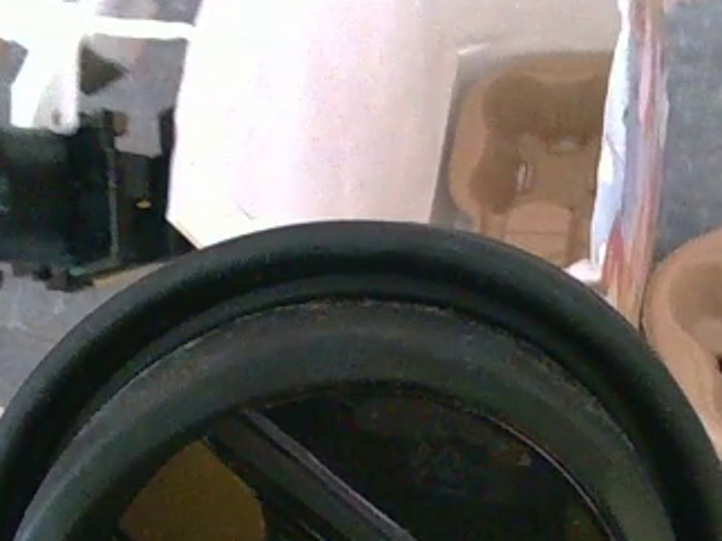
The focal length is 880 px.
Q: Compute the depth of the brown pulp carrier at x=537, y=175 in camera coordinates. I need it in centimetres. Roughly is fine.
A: around 50 cm
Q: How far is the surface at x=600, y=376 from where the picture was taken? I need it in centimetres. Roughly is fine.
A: around 9 cm
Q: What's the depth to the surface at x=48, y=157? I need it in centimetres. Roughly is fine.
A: around 35 cm
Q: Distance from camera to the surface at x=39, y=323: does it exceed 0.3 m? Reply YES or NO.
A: YES
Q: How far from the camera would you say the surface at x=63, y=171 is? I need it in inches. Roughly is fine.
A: around 14 in
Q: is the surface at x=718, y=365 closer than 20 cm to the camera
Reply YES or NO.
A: NO
